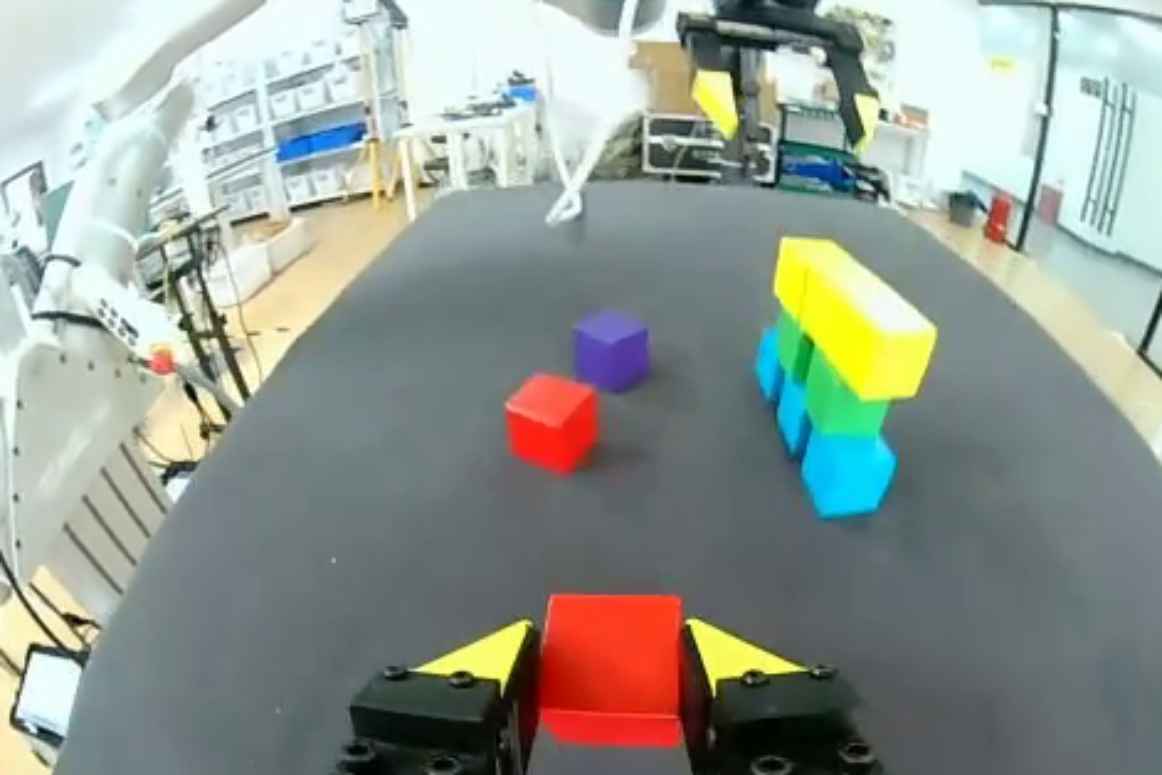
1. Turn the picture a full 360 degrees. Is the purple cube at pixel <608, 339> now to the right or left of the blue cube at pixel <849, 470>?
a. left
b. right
a
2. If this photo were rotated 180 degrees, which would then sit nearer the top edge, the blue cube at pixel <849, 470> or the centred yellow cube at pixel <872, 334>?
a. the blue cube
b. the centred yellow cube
a
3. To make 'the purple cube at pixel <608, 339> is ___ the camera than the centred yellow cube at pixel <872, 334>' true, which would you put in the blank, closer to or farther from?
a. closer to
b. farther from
b
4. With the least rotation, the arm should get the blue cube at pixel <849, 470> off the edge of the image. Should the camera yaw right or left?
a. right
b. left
b
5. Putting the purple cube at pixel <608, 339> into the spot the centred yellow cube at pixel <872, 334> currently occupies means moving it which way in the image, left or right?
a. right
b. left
a
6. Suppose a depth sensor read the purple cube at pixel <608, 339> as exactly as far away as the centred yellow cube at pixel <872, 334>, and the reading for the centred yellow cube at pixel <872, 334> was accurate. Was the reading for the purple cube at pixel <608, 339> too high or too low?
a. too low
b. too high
a
